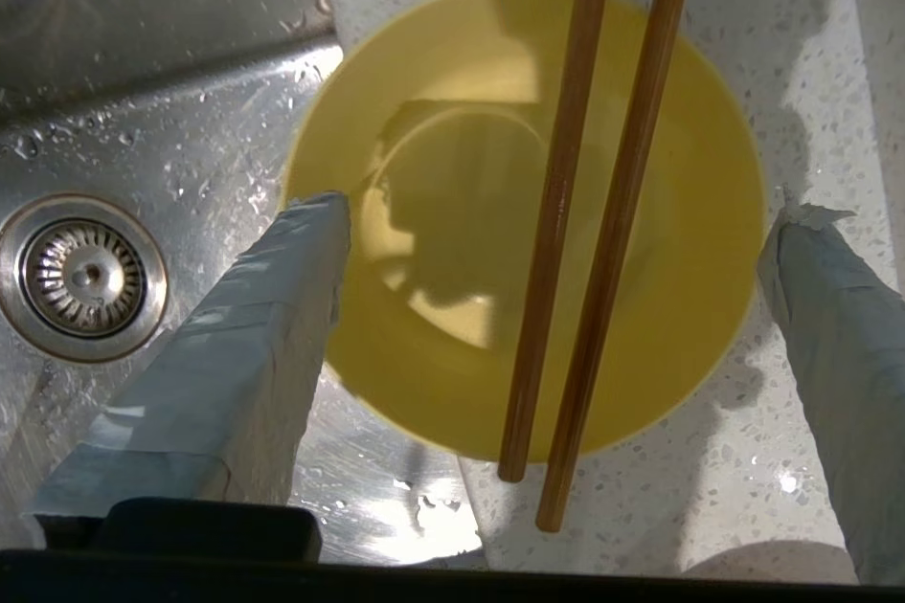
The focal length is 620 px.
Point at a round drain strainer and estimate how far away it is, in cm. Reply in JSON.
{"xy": [78, 269], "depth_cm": 42.8}
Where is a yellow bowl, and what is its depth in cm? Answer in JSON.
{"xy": [482, 103], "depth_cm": 19.5}
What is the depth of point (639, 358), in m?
0.191
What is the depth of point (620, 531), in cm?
22.2
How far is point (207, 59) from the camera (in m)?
0.394
